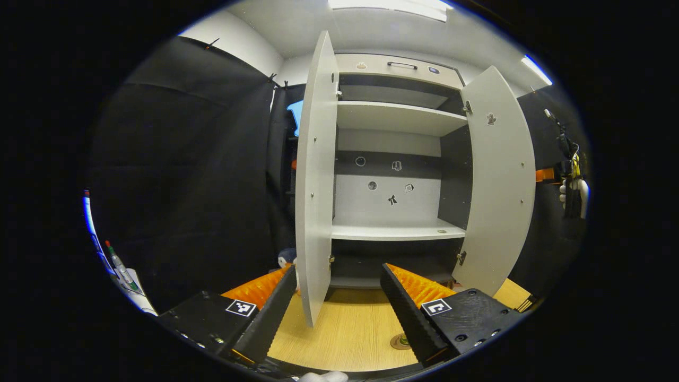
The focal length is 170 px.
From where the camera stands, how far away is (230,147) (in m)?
0.71

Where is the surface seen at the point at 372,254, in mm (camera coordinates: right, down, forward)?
(129, 304, 716)

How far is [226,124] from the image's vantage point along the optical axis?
64.3cm

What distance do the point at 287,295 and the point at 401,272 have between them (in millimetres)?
99

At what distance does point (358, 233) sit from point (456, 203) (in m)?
0.40

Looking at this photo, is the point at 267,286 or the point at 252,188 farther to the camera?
the point at 252,188

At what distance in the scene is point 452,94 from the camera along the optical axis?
445mm

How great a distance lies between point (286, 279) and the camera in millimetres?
119

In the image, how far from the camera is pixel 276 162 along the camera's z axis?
102.4cm

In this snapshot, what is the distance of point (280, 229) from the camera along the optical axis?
109.7 centimetres

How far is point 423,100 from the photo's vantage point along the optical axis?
1.853 ft

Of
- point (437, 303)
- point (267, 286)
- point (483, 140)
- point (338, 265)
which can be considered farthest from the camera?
point (338, 265)

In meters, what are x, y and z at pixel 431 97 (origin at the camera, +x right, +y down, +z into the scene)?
(0.365, -0.452, 0.529)

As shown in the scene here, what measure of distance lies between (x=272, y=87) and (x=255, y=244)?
1.19 metres

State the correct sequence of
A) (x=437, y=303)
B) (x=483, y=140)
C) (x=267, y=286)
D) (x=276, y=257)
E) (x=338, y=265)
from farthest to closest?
(x=276, y=257), (x=338, y=265), (x=483, y=140), (x=267, y=286), (x=437, y=303)

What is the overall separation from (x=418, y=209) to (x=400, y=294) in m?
0.69

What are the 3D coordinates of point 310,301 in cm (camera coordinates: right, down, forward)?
(-5.8, 21.3, 24.1)

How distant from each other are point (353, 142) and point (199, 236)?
855 millimetres

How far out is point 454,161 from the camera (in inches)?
22.14

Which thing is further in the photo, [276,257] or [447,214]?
[276,257]

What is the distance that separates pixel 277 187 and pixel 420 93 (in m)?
0.99

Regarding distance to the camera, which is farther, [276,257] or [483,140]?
[276,257]

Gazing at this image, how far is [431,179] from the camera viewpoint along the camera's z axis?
694 mm
